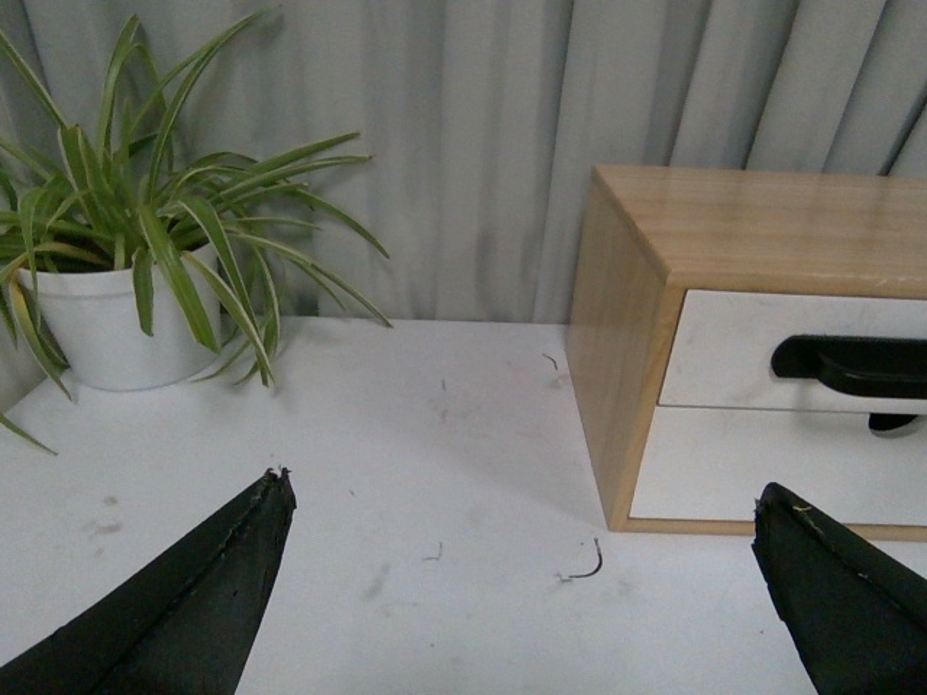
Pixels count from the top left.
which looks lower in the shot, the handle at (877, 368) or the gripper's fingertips The gripper's fingertips.
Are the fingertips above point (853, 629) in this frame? Yes.
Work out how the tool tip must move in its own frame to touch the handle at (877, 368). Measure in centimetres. Right by 22.9 centimetres, then down by 10.1 centimetres, then forward by 20.3 centimetres.
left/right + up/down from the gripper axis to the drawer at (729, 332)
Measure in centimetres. Right by 14.6 centimetres, then down by 8.6 centimetres.
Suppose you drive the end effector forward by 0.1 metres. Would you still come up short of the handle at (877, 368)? Yes.
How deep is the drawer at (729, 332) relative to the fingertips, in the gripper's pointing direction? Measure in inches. 8.7 inches.
